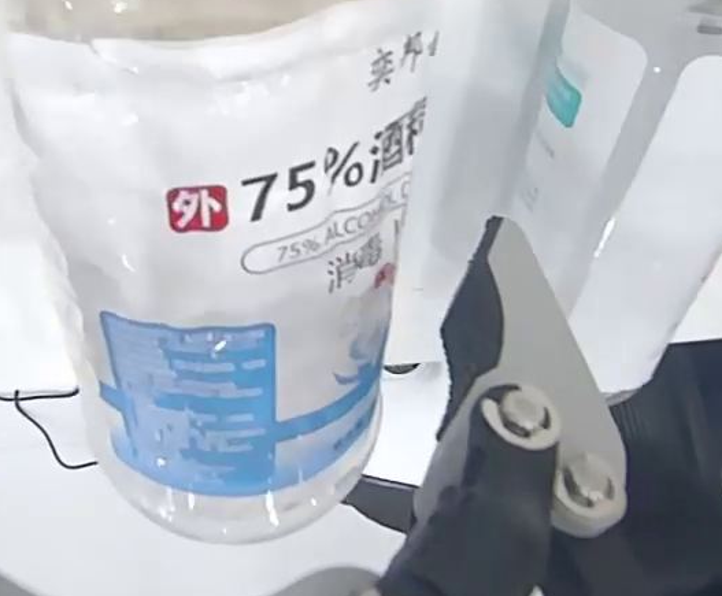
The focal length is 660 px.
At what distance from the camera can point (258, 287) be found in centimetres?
9.0

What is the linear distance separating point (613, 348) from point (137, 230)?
113 millimetres

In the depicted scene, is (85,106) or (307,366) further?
(307,366)

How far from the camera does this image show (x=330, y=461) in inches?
5.20

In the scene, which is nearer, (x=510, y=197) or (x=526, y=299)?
(x=526, y=299)

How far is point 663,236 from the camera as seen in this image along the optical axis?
13.6 centimetres

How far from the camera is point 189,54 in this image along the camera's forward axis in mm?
64

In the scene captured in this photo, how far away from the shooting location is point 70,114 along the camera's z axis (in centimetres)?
6.8

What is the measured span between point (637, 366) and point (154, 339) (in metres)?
0.112

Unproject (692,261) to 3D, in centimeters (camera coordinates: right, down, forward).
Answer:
(6.0, -0.8, 14.2)

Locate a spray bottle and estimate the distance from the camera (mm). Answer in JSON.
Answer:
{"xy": [692, 39], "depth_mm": 109}

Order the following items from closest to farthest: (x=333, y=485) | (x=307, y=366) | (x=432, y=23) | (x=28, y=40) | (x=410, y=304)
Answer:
1. (x=28, y=40)
2. (x=432, y=23)
3. (x=307, y=366)
4. (x=333, y=485)
5. (x=410, y=304)

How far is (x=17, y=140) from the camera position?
133 mm

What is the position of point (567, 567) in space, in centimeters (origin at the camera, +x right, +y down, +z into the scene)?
(2.5, 3.3, 9.7)

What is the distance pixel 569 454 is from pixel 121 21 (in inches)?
3.17

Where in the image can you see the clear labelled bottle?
(192, 147)

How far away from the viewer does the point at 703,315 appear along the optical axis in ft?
0.722

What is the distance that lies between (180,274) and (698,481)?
30.23 inches

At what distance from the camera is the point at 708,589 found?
2.455 ft
